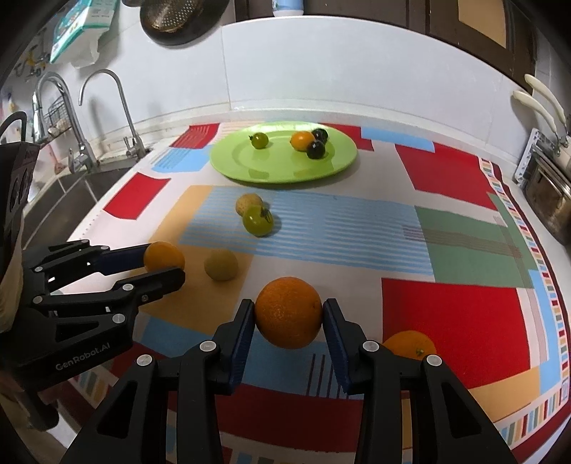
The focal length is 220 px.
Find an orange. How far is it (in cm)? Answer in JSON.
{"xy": [288, 309], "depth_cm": 10.5}
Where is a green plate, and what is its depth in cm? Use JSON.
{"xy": [235, 158], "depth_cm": 30.0}
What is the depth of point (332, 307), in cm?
10.7
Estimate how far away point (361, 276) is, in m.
0.174
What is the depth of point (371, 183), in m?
0.263
